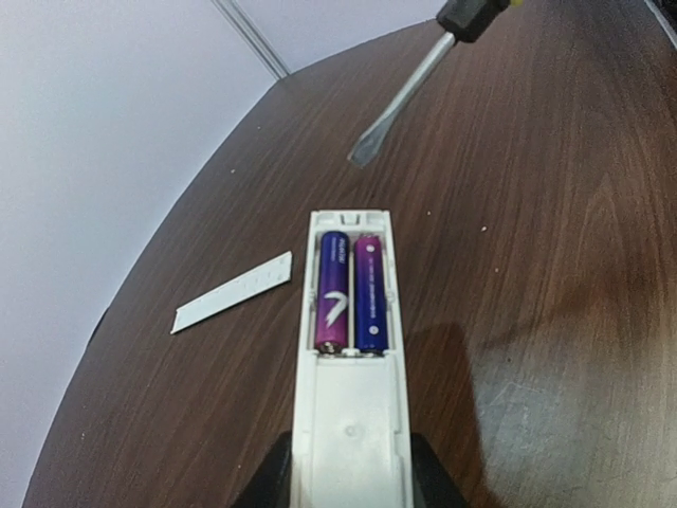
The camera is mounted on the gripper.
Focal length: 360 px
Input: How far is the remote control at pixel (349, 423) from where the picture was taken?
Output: 3.2 inches
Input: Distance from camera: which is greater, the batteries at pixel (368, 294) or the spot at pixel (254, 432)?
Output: the spot at pixel (254, 432)
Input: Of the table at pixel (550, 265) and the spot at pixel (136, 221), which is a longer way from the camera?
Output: the spot at pixel (136, 221)
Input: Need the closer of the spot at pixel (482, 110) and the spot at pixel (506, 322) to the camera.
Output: the spot at pixel (506, 322)
